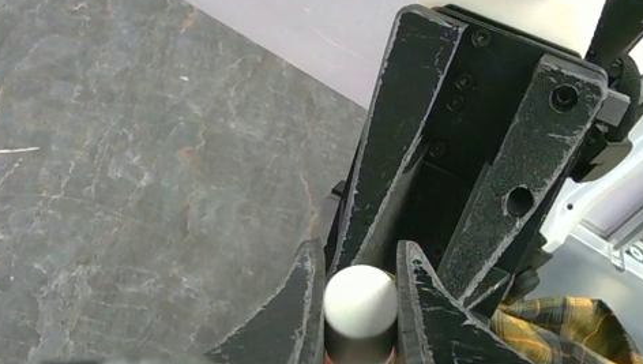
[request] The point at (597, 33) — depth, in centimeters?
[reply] 23.2 centimeters
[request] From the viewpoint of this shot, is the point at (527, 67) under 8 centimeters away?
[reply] no
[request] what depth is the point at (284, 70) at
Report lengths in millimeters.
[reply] 802 millimeters
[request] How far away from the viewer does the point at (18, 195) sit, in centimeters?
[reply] 51.2 centimeters
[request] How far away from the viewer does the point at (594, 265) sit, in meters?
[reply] 0.803 meters
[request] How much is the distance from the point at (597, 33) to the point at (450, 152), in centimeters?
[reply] 9.9 centimeters
